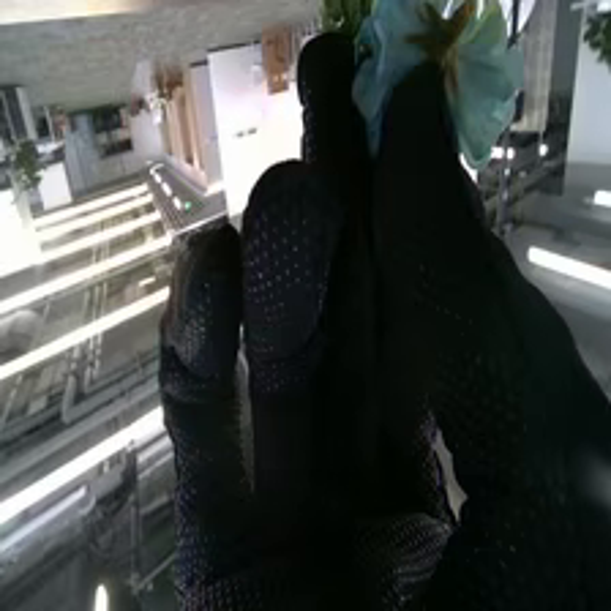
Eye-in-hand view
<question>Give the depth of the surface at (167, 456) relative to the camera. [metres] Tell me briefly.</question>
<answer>Maybe 3.02 metres.</answer>
